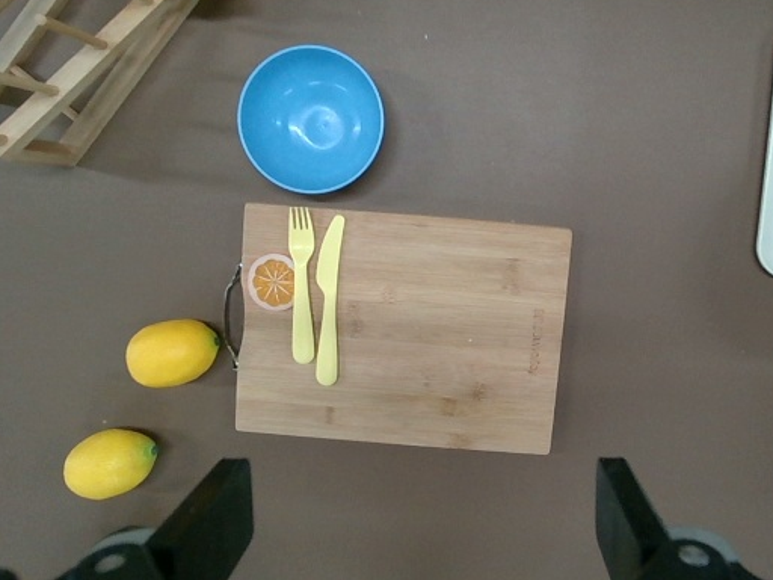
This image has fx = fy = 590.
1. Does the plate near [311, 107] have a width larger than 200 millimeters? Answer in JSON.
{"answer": false}
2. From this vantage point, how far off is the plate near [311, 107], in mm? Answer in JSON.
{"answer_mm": 574}
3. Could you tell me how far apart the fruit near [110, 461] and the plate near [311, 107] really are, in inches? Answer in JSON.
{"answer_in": 15.6}
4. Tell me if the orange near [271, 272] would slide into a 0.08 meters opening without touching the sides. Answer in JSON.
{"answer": true}
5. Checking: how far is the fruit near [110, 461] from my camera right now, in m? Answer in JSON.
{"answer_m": 0.563}
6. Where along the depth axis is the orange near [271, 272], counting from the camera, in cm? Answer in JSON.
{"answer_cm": 58.7}
